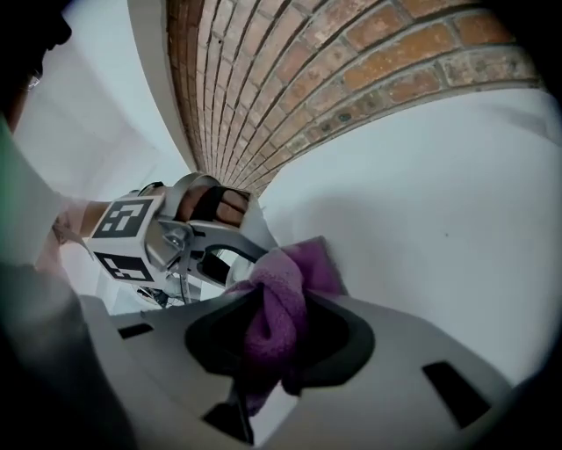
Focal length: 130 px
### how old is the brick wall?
i can't tell how old the bricks are from a photo.

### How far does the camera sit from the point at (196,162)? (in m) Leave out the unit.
1.468

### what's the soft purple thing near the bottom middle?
it's a cloth, bunched up in the gripper's jaws.

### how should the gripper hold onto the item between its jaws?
keep a firm pinch on the bunched part so the fabric doesn't slip out.

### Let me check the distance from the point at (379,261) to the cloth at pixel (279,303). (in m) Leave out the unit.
0.082

